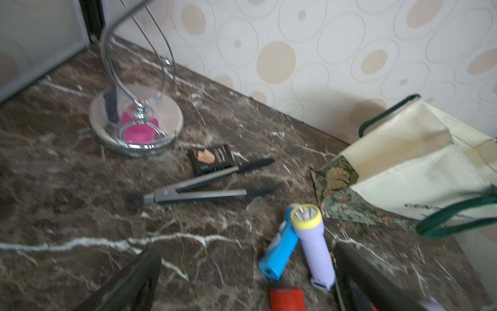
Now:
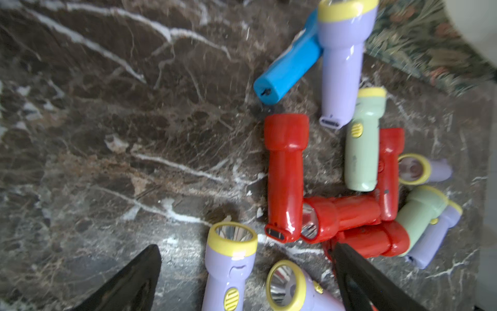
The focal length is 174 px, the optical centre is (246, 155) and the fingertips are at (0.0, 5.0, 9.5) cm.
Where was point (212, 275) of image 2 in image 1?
out of view
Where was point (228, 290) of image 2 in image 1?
out of view
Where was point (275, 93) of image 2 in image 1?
[275, 274]
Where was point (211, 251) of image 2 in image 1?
out of view
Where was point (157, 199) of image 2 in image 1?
out of view
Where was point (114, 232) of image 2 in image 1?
out of view
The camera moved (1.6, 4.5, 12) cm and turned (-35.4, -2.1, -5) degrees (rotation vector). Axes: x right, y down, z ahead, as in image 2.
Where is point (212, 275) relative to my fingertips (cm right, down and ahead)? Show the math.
In image 1: out of view, so can't triangulate
Depth by eye ≈ 14.6 cm
Right of the camera ≈ -2.8 cm
Down from the camera ≈ 9.4 cm
From the fingertips = (right, down, depth) - fingertips = (-2.8, 9.4, 14.6) - (0.0, 5.0, 9.5) = (-2.8, 4.4, 5.1) cm
Between the fingers? no
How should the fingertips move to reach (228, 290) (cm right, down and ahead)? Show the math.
In image 1: out of view, so can't triangulate
Depth by eye ≈ 14.5 cm
Right of the camera ≈ -1.5 cm
Down from the camera ≈ 10.5 cm
From the fingertips = (right, down, depth) - fingertips = (-1.5, 10.5, 14.5) - (0.0, 5.0, 9.5) = (-1.5, 5.5, 5.0) cm
Between the fingers? no
